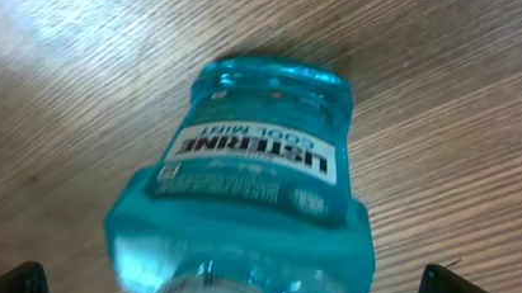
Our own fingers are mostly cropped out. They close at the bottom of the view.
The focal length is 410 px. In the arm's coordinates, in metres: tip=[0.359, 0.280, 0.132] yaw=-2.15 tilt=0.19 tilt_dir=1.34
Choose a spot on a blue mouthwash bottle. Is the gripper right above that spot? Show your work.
Blue mouthwash bottle: at (240, 235)
Spot straight below the gripper: (231, 283)
Gap right in the image: about 0.001 m
Gap up in the image: about 0.006 m
Image right, in the arm's axes = (cos(yaw), sin(yaw)) = (cos(-2.15), sin(-2.15)) = (-0.547, -0.837)
Image up, in the arm's axes = (-sin(yaw), cos(yaw)) = (0.837, -0.547)
Move = gap right * image right + gap up * image up = 0.001 * (-0.547, -0.837) + 0.006 * (0.837, -0.547) = (0.004, -0.004) m
Goal = tip + move = (0.359, 0.280) + (0.004, -0.004) = (0.363, 0.276) m
Distance to move = sqrt(0.004^2 + (-0.004)^2) = 0.006 m
Lined up (within 0.02 m)? 0.006 < 0.02, so yes
